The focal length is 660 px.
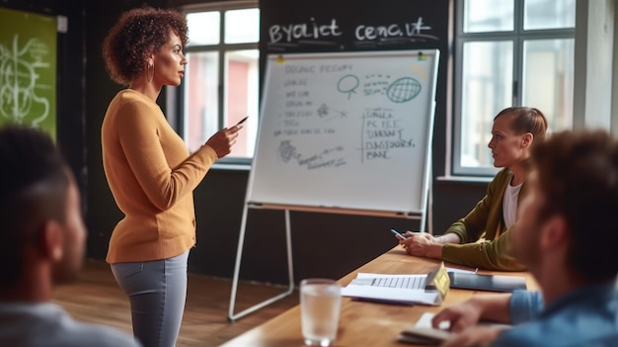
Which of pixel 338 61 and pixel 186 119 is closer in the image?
pixel 338 61

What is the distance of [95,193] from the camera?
518cm

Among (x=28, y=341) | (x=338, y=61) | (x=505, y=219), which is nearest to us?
(x=28, y=341)

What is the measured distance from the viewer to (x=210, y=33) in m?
4.77

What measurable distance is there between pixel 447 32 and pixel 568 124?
0.86 meters

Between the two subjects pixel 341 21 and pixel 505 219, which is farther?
pixel 341 21

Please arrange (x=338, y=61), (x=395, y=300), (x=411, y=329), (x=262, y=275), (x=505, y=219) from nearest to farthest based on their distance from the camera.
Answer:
1. (x=411, y=329)
2. (x=395, y=300)
3. (x=505, y=219)
4. (x=338, y=61)
5. (x=262, y=275)

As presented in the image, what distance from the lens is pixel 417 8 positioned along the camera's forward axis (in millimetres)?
3938

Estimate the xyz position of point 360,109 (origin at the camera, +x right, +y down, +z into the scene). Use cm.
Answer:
(29, -36, 368)

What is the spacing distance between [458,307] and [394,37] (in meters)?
2.99

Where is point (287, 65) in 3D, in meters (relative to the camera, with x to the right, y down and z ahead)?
(-0.13, -0.63, 3.92)

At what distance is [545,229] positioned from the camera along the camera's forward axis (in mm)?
900

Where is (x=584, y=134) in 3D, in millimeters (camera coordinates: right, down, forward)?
(382, -53, 919)

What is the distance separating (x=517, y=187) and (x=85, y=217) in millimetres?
3980

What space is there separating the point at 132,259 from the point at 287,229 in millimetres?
2381

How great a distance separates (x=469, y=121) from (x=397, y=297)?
2.76 metres

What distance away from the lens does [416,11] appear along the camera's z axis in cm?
394

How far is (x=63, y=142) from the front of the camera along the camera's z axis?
5.05 m

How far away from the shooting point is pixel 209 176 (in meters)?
4.64

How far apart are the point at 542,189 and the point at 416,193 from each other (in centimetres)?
253

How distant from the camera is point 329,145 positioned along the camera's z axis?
3.72 meters

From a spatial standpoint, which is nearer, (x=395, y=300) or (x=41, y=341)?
(x=41, y=341)

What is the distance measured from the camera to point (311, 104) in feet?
12.5
